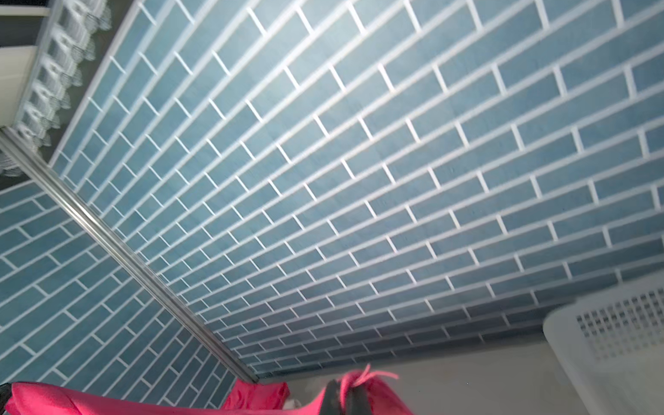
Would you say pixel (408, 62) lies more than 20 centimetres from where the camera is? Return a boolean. True
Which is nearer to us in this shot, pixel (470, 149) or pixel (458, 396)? Pixel (470, 149).
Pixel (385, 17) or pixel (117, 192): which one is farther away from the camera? Pixel (117, 192).
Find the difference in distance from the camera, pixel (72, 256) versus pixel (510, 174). 32.7 centimetres.
